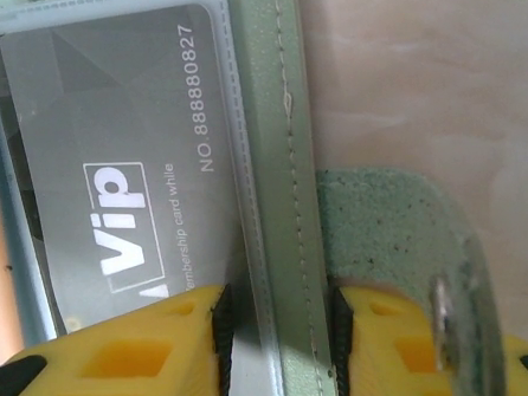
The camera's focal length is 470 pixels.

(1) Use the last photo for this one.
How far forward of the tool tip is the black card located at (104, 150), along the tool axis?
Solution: 1.4 cm
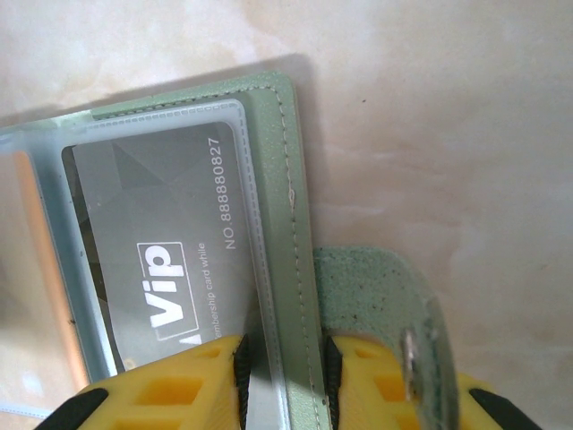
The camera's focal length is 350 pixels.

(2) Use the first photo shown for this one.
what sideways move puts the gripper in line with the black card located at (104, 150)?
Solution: Left by 3.6 cm
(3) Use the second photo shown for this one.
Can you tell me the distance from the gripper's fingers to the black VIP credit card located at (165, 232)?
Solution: 4.5 cm
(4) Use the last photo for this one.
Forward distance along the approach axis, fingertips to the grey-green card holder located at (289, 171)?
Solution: 0.8 cm
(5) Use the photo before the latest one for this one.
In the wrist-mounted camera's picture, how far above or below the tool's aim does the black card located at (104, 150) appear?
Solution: Up by 2.8 cm
